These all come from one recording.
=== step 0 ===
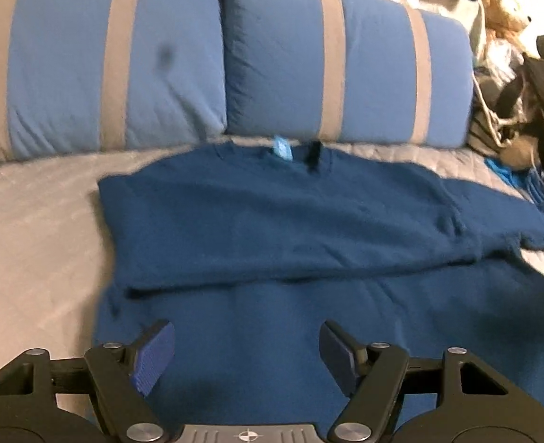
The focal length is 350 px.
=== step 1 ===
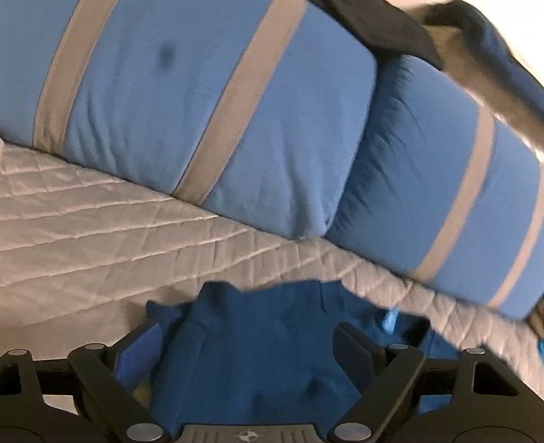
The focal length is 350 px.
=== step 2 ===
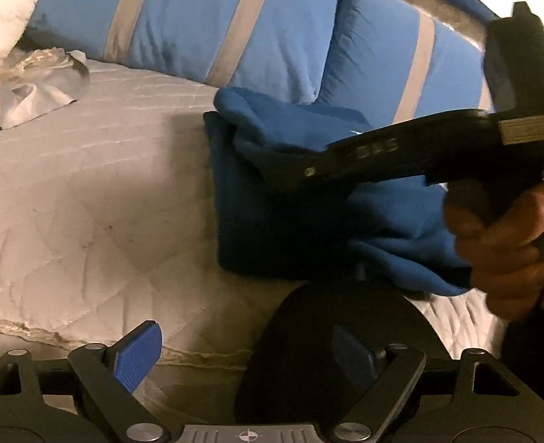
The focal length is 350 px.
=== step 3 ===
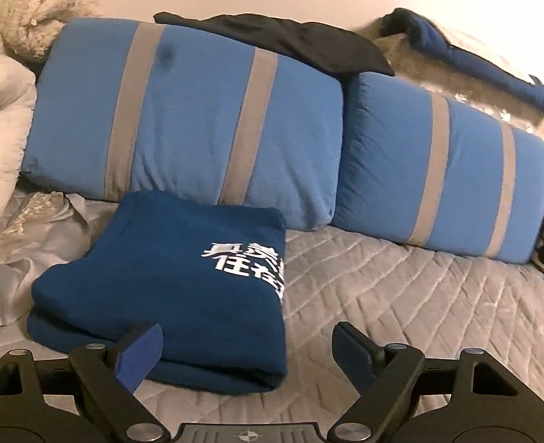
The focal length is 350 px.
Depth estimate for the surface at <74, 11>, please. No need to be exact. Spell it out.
fifty-one centimetres

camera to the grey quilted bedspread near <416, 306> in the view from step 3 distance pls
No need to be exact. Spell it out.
forty-seven centimetres

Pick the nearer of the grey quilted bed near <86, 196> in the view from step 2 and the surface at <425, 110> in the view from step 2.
the grey quilted bed near <86, 196> in the view from step 2

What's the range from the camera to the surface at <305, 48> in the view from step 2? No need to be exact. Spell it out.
fifty-seven centimetres

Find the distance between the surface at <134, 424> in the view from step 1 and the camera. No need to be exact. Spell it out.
six centimetres

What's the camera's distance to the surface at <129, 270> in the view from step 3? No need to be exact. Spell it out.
thirty-one centimetres

